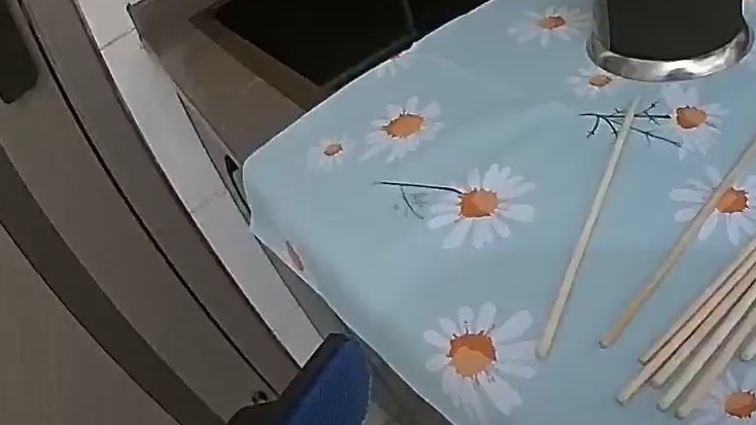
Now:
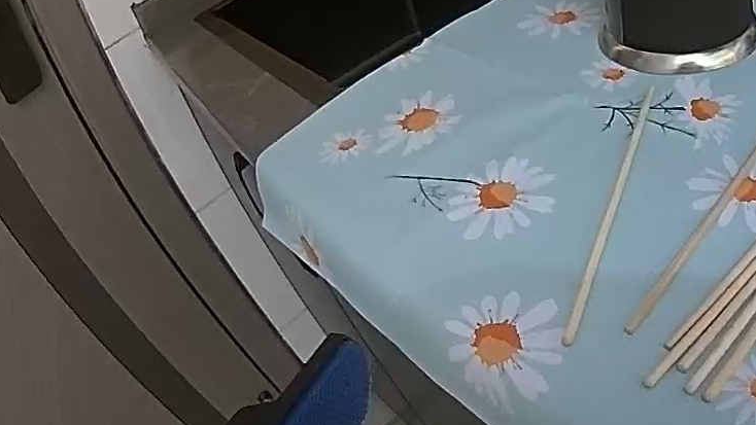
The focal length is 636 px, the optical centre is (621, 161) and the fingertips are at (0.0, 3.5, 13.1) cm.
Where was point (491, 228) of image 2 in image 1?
[471, 238]
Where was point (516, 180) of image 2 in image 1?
[498, 188]
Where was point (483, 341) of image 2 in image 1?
[458, 352]
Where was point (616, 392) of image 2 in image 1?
[589, 407]
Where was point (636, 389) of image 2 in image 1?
[608, 405]
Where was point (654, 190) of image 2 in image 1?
[636, 200]
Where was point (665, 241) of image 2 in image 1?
[645, 253]
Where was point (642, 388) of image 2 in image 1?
[615, 404]
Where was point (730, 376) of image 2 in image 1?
[705, 393]
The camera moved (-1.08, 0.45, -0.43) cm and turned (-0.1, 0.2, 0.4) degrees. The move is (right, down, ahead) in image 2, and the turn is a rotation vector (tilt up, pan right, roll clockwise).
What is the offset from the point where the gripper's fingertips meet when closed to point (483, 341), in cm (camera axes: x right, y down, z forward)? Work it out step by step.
Same point in image 1: (458, 352)
Lens distortion: too large to triangulate
Depth ~ 26.8 cm
Right of the camera ~ -6.1 cm
Down from the camera ~ 7.9 cm
Offset = (right, down, depth) - fingertips = (-6.1, 7.9, 26.8) - (0.0, 3.5, 13.1) = (-6.1, 4.4, 13.7) cm
Between the fingers? no
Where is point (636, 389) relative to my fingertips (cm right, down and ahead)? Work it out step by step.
Same point in image 1: (608, 405)
Lens distortion: small
Without the rotation = (608, 405) rotated by (0.1, -0.2, -0.4) degrees = (607, 404)
Shift in x = 607 - 636 = -29 px
Pixels from centre = 607 - 621 = -14 px
Depth = (focal length * move right - pixels from centre * move ahead) / shift = (636 * (-1.08) - (-14) * (-0.43)) / (-29) = (-686.88 - 6.02) / (-29) = -692.9 / (-29) = 23.9 cm
Right of the camera ~ 0.6 cm
Down from the camera ~ 9.0 cm
Offset = (right, down, depth) - fingertips = (0.6, 9.0, 23.9) - (0.0, 3.5, 13.1) = (0.6, 5.5, 10.8) cm
Between the fingers? no
